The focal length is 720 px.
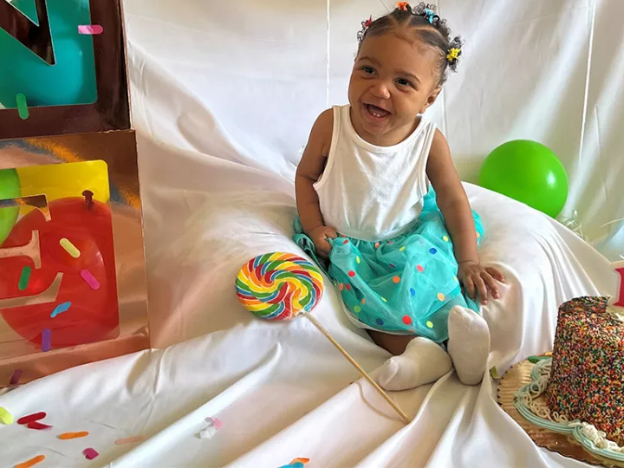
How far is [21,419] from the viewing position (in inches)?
49.6

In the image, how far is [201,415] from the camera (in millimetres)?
1250

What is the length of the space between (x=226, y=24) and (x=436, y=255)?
100cm

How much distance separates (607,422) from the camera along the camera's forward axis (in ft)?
3.91

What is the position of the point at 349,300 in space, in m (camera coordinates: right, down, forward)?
(0.08, 0.14, 1.56)

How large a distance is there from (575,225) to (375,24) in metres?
1.06

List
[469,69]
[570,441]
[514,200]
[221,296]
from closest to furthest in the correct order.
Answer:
[570,441]
[221,296]
[514,200]
[469,69]

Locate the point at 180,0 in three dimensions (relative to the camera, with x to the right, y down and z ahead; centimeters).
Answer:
(-37, -66, 205)

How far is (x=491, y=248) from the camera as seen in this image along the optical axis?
5.51 feet

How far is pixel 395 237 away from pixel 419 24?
493 millimetres

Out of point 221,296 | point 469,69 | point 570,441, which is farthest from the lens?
point 469,69

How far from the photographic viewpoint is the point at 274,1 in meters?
2.12

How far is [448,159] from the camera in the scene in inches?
68.8

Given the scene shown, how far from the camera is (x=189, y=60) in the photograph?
6.97 ft

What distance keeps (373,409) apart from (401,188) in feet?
2.02

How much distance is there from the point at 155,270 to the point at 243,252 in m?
0.24

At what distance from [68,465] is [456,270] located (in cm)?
87

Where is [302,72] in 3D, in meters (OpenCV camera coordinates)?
(-0.03, -0.50, 2.22)

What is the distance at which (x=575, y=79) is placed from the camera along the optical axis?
7.71 feet

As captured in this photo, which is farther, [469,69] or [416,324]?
[469,69]

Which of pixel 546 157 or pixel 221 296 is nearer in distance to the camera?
pixel 221 296

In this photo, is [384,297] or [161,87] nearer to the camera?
[384,297]

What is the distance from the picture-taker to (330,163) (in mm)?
1716
